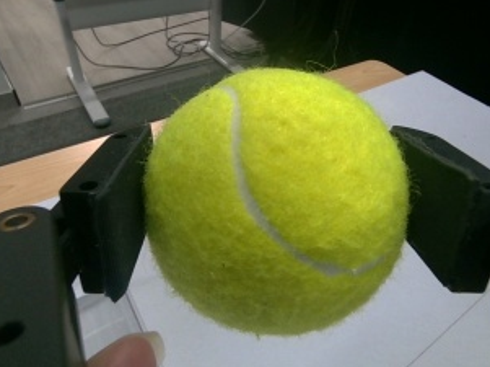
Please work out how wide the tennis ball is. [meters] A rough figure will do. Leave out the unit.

0.07

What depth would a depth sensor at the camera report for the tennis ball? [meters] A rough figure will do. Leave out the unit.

0.07

